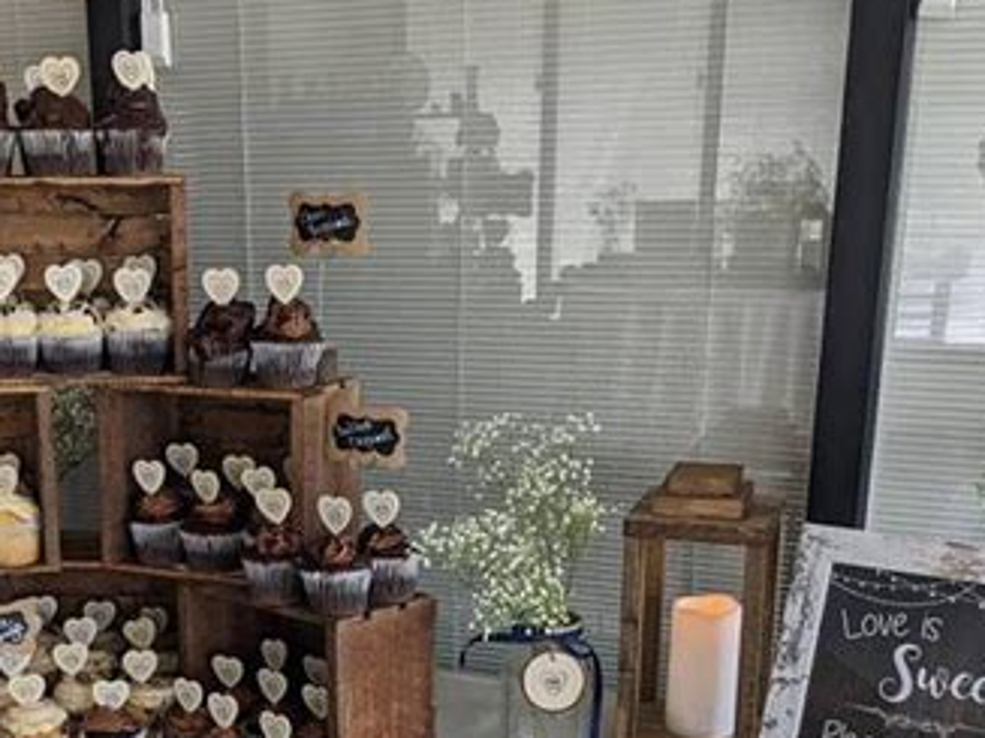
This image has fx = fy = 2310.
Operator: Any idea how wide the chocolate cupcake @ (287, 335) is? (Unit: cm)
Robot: My estimate is 6.8cm.
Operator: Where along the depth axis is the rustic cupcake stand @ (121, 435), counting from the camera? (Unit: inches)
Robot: The depth is 97.9in.
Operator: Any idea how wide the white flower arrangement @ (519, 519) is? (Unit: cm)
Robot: Around 22.3cm, I'd say.
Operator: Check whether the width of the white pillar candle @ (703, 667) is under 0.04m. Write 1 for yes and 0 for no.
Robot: 0
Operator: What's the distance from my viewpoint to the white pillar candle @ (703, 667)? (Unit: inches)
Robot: The depth is 95.9in.
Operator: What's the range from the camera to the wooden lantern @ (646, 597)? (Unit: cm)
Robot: 245.7cm, roughly.
